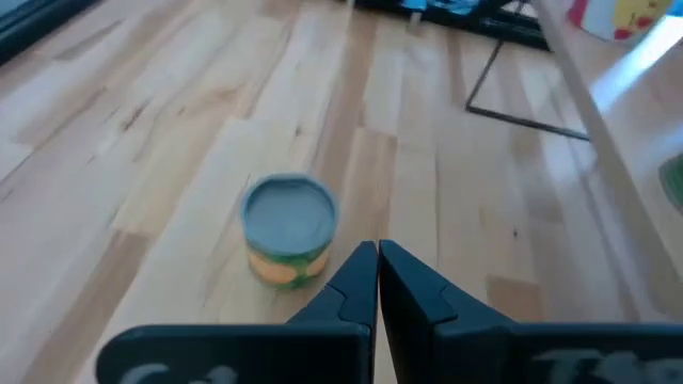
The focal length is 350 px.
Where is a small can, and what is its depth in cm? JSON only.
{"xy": [290, 214], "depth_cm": 23.3}
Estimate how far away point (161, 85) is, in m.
0.366
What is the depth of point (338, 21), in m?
0.515
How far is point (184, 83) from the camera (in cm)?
37.4
